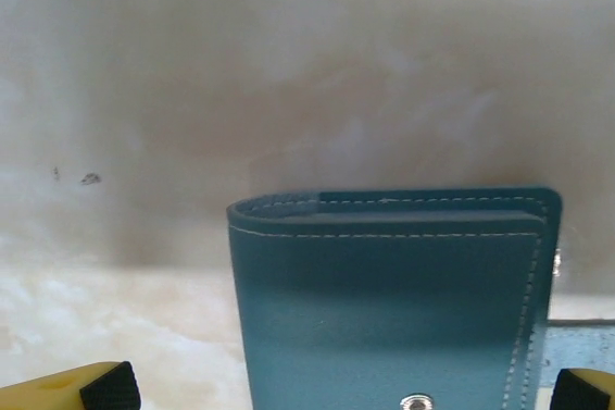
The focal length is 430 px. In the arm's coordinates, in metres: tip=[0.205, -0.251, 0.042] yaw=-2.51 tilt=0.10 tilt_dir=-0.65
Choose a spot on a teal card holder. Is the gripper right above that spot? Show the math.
Teal card holder: pixel (394, 306)
Where the gripper would land: (345, 351)
Gap right in the picture ≈ 0.011 m
Gap up in the picture ≈ 0.014 m
Picture right, in the arm's axes = (cos(yaw), sin(yaw)) = (cos(-2.51), sin(-2.51)) = (-0.807, -0.590)
Picture up, in the arm's axes = (-sin(yaw), cos(yaw)) = (0.590, -0.807)
Move = gap right · picture right + gap up · picture up = 0.011 · (-0.807, -0.590) + 0.014 · (0.590, -0.807) = (-0.001, -0.018) m
Goal = tip + move = (0.205, -0.251) + (-0.001, -0.018) = (0.204, -0.269) m
Distance to move = √((-0.001)² + (-0.018)²) = 0.018 m
Lined up (within 0.02 m)? 0.018 < 0.02, so yes
